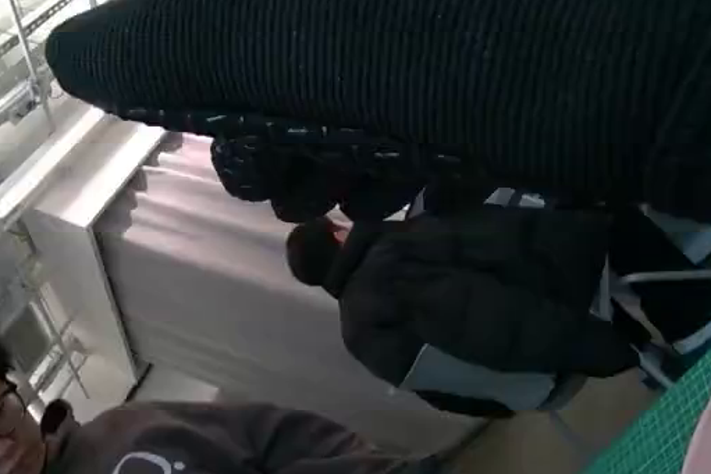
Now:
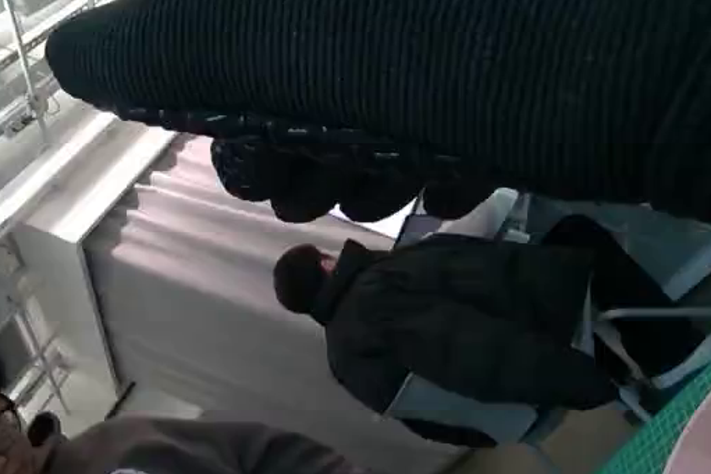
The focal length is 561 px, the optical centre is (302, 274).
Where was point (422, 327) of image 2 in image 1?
[435, 298]
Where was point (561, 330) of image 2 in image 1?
[578, 296]
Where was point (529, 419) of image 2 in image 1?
[547, 387]
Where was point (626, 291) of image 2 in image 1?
[645, 254]
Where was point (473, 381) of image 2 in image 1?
[489, 351]
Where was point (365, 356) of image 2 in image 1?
[378, 329]
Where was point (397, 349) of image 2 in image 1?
[410, 321]
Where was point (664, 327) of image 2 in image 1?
[685, 290]
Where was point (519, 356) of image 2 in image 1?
[535, 324]
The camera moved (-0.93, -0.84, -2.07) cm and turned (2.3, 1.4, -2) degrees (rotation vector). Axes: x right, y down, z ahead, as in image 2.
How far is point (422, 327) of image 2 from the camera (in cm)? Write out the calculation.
Same point in image 1: (435, 298)
Lens distortion: small
Corrected for the turn = (435, 298) rotated by (-2.3, -1.4, 2) degrees = (420, 325)
Shift in x = 420 - 422 = -2 px, too small to triangulate
Depth ≈ 136.7 cm
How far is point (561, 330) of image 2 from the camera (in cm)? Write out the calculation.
Same point in image 1: (578, 296)
Lens distortion: small
Corrected for the turn = (578, 296) rotated by (-2.3, -1.4, 2) degrees = (561, 328)
Shift in y = 328 - 330 = -2 px, too small to triangulate
Depth ≈ 134.4 cm
